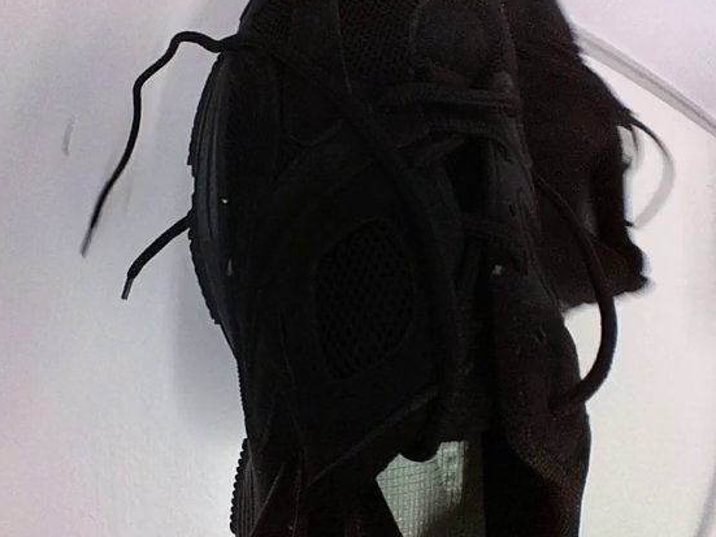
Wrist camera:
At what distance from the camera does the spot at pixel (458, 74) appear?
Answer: 0.106 metres
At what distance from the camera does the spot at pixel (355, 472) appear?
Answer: 0.077 metres
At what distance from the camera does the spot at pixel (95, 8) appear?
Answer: 0.219 metres
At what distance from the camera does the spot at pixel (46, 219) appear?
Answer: 0.211 metres
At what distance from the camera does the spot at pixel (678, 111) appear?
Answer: 0.443 metres
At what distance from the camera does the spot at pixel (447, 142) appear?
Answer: 0.100 metres
